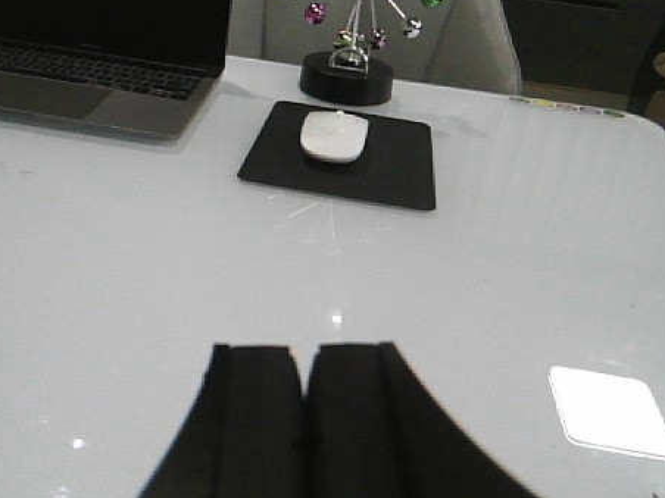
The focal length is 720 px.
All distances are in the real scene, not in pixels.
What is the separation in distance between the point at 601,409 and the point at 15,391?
304mm

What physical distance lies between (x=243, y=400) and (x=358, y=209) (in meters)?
0.47

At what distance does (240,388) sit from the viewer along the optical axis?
0.340ft

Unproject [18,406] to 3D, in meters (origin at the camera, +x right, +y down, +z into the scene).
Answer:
(-0.149, 0.074, 0.344)

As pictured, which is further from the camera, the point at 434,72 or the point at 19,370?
the point at 434,72

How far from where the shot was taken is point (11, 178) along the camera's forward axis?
529 millimetres

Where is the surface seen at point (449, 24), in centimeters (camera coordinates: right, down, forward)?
(16.2, -31.2, 100.0)

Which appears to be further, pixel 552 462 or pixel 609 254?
pixel 609 254

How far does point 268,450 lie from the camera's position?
3.58 inches

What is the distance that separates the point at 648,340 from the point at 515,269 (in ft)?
0.31

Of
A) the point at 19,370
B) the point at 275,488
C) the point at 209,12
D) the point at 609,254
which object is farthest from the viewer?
the point at 209,12

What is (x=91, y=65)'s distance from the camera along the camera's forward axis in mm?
748

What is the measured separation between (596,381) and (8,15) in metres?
0.71

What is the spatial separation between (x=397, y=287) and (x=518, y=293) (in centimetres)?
8.3

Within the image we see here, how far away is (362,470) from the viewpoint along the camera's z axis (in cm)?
8.9

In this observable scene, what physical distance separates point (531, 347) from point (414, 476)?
381 millimetres

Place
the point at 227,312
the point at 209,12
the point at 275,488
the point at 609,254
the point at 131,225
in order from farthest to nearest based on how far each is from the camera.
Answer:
the point at 209,12 → the point at 609,254 → the point at 131,225 → the point at 227,312 → the point at 275,488

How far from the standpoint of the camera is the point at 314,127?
64.4 centimetres

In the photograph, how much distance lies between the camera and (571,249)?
1.859 feet

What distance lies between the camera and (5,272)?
43.1 cm

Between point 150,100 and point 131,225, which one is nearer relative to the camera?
point 131,225

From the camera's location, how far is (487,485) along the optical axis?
81 millimetres

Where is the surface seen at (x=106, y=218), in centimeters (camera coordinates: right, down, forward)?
(-15.9, -2.2, 50.2)
